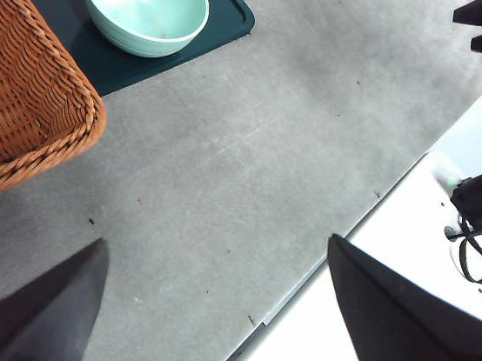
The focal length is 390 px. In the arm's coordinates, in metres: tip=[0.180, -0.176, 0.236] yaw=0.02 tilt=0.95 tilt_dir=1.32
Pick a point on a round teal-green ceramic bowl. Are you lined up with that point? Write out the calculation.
Round teal-green ceramic bowl: at (146, 0)
Where the gripper would land if lowered vertically: (121, 332)
Offset right in the picture: about -0.019 m, ignoring height (the point only appears right of the landing spot because of the viewpoint)
Offset up in the picture: about 0.328 m
Picture right, in the arm's axes = (cos(yaw), sin(yaw)) = (cos(0.02), sin(0.02)) = (1.000, 0.020)
Picture up, in the arm's axes = (-sin(yaw), cos(yaw)) = (-0.020, 1.000)
Move = offset right * picture right + offset up * picture up = -0.019 * (1.000, 0.020) + 0.328 * (-0.020, 1.000) = (-0.026, 0.328) m
Goal = tip + move = (0.180, -0.176) + (-0.026, 0.328) = (0.154, 0.152) m
Distance to move = sqrt((-0.026)^2 + 0.328^2) = 0.329 m
Lined up (within 0.02 m)? 0.329 >= 0.02, so no
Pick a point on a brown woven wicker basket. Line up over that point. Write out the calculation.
Brown woven wicker basket: at (36, 109)
Where the gripper would land if lowered vertically: (121, 332)
Offset right in the picture: about -0.094 m
Offset up in the picture: about 0.162 m
Picture right, in the arm's axes = (cos(yaw), sin(yaw)) = (cos(0.02), sin(0.02)) = (1.000, 0.020)
Picture up, in the arm's axes = (-sin(yaw), cos(yaw)) = (-0.020, 1.000)
Move = offset right * picture right + offset up * picture up = -0.094 * (1.000, 0.020) + 0.162 * (-0.020, 1.000) = (-0.097, 0.160) m
Goal = tip + move = (0.180, -0.176) + (-0.097, 0.160) = (0.083, -0.016) m
Distance to move = sqrt((-0.097)^2 + 0.160^2) = 0.187 m
Already lined up (within 0.02 m)? 0.187 >= 0.02, so no
